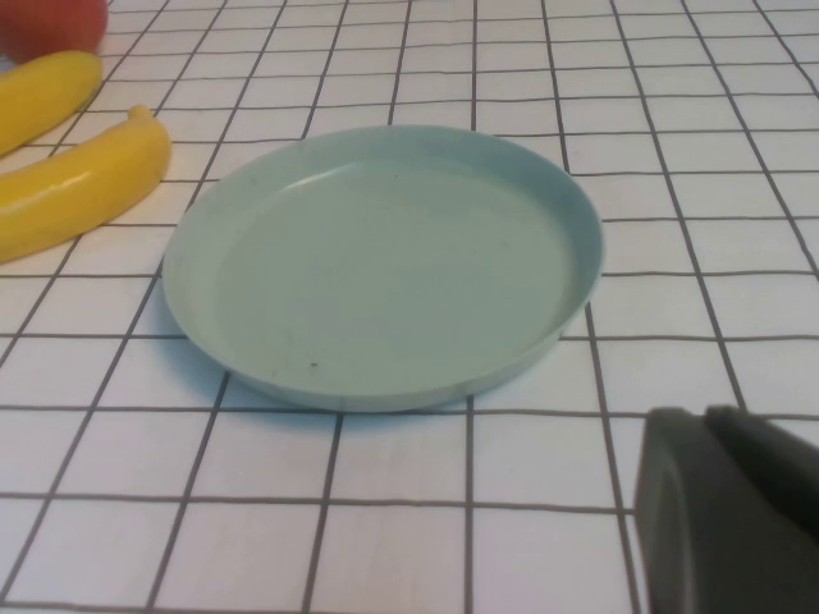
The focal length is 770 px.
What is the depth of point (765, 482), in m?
0.093
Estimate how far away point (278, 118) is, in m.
0.494
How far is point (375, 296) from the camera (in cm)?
35.4
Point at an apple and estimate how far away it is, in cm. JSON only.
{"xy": [39, 28], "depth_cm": 50.7}
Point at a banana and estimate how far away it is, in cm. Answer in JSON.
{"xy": [60, 197], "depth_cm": 38.7}
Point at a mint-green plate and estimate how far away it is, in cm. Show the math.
Location: (371, 269)
Endpoints: (164, 269), (599, 269)
Apparent size = 599 - 164 = 435 px
True size ≈ 19.5 cm
Distance = focal length * true size / apparent size = 770 * 19.5 / 435 = 34.5 cm
